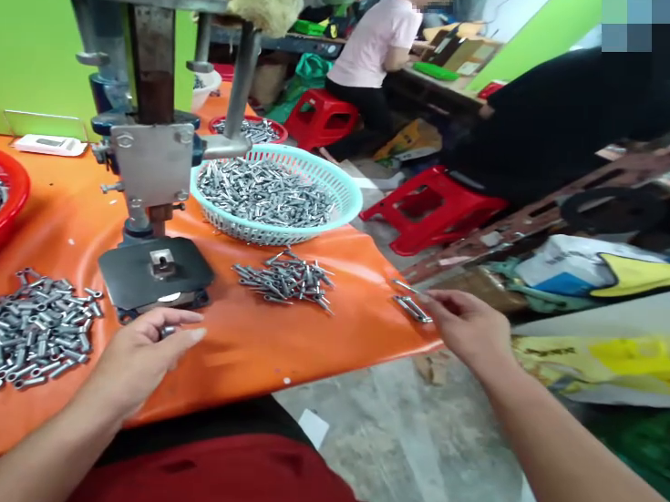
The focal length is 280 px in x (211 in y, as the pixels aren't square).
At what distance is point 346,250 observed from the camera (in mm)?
525

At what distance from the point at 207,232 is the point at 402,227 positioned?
1246 mm

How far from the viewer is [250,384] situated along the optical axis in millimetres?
323

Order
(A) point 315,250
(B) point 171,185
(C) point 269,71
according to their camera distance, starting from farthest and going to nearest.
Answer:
(C) point 269,71 → (A) point 315,250 → (B) point 171,185

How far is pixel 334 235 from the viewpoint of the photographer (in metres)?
0.544

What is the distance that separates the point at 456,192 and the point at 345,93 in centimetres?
110.7

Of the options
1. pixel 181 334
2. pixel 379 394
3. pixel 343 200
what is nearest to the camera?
pixel 181 334

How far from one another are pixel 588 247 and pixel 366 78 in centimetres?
141.7

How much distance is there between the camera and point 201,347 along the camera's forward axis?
32.2 centimetres

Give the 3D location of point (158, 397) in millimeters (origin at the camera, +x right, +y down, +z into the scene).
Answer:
(-176, 204, 271)

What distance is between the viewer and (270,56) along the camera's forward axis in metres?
2.155

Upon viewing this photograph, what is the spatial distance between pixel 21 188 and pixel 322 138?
1808mm

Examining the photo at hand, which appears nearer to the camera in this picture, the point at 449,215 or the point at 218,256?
the point at 218,256

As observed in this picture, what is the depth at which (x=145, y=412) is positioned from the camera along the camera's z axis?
0.854 ft

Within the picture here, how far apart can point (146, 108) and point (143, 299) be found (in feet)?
0.923

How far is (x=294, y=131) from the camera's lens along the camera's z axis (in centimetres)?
188.5

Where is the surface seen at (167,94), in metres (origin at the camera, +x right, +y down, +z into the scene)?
(-0.088, -0.116, 0.128)

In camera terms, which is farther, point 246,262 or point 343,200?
point 343,200

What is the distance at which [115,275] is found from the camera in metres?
0.296

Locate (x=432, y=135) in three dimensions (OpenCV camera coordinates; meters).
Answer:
(0.566, -0.944, 1.968)

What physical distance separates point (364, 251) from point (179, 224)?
0.324m

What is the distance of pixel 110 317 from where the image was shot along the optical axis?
289 mm

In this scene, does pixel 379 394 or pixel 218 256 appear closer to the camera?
pixel 218 256
